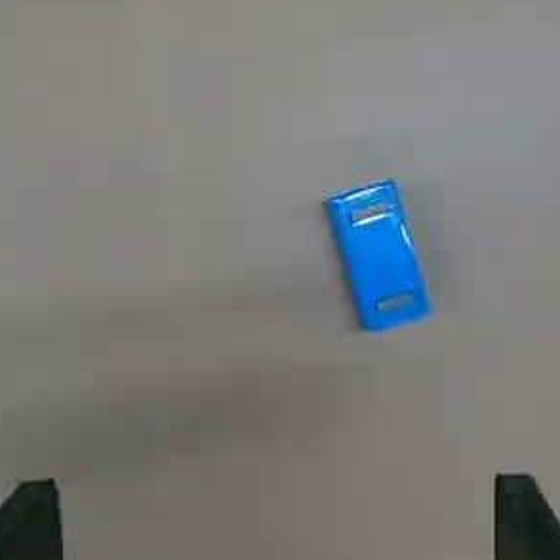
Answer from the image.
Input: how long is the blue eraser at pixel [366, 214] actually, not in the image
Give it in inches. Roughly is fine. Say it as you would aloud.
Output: Four inches.
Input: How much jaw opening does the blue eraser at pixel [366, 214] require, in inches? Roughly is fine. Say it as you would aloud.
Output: Two inches.
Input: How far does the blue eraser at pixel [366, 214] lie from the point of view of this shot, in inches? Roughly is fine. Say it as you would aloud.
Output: Twenty-two inches.
